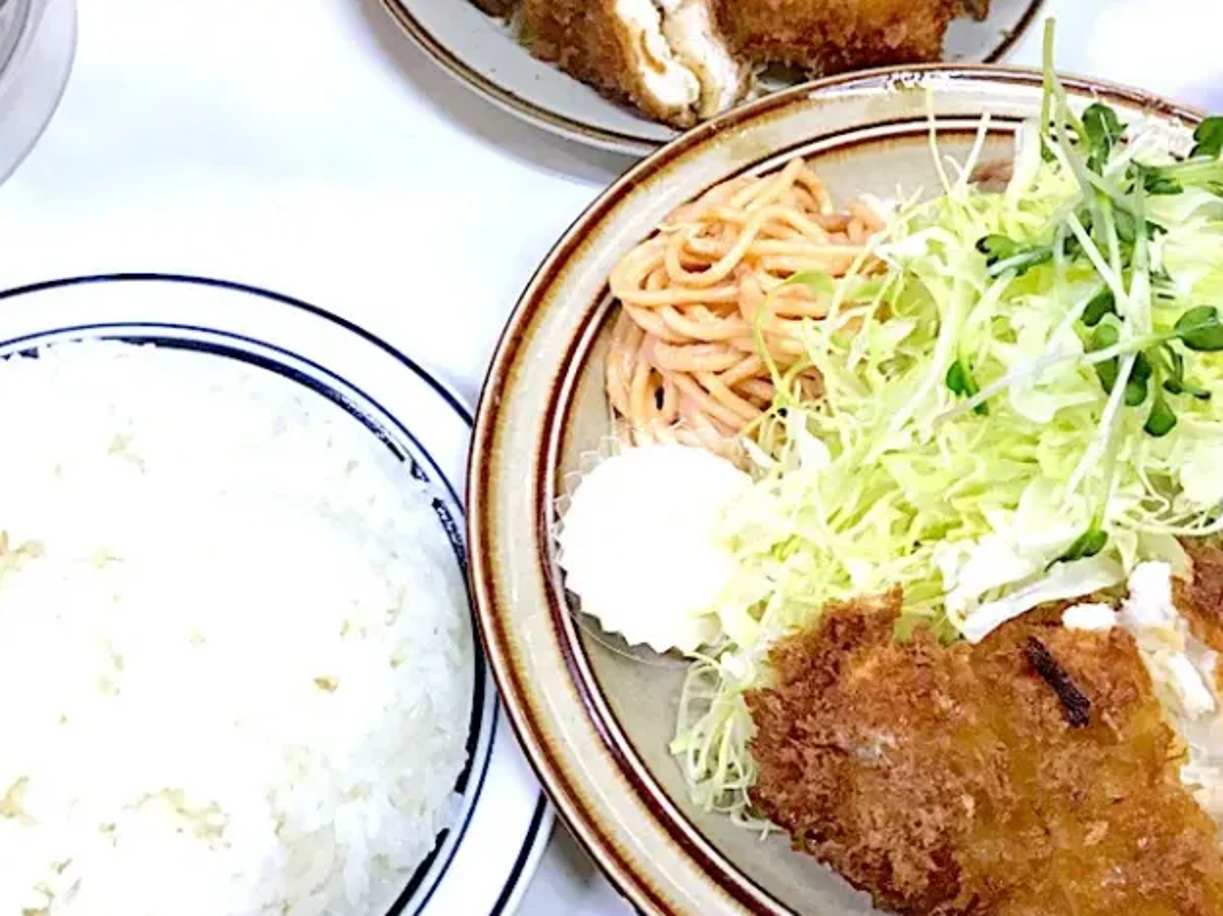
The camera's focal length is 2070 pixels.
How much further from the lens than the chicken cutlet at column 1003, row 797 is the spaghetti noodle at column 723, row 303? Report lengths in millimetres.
75
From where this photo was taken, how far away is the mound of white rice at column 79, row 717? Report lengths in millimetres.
457
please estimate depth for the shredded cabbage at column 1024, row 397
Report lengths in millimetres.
475
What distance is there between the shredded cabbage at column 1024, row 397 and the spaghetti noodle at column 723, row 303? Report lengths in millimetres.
78
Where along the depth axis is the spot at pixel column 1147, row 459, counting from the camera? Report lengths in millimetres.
477
